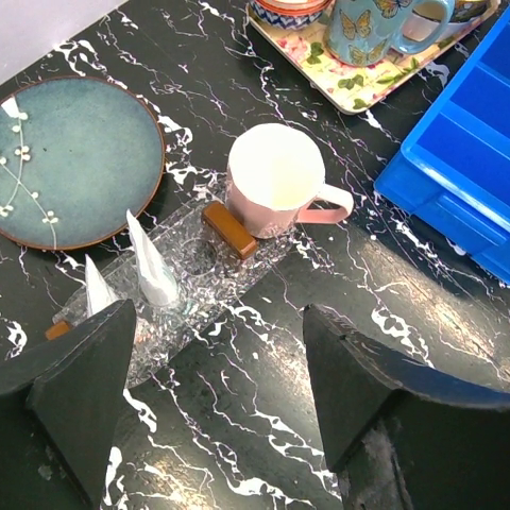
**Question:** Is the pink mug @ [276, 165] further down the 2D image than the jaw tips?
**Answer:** No

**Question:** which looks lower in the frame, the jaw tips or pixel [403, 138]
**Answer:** The jaw tips

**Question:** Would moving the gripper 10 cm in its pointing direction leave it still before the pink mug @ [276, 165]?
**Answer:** Yes

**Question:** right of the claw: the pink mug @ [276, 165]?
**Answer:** Yes

